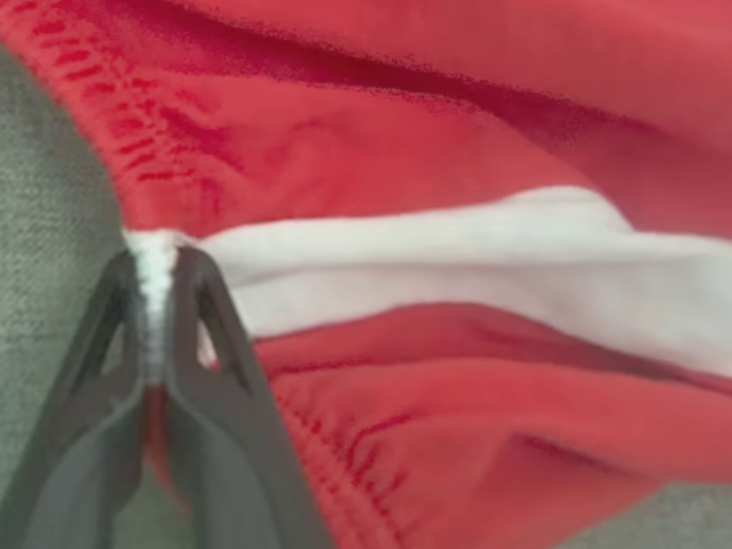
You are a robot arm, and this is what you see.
Prompt: Work out how far the surface at [324, 426] is from the camera's viewpoint. (Unit: centimetres) Just the number.
Response: 11.8

Prompt: which one closer to camera, the surface at [410, 238] or the surface at [582, 181]?
Response: surface at [410, 238]

Prompt: What's the distance to the surface at [171, 112] from the camera position? (Unit: centimetres) Just the number.
Response: 11.4

Prompt: From the camera's point of view, is the surface at [161, 90] more than 6 cm away?
Response: Yes

Prompt: the camera and the surface at [413, 243] more than 29 cm apart?
Response: No

Prompt: What's the depth of the surface at [142, 118] in this frame? (Unit: centimetres) Just the number.
Response: 11.1

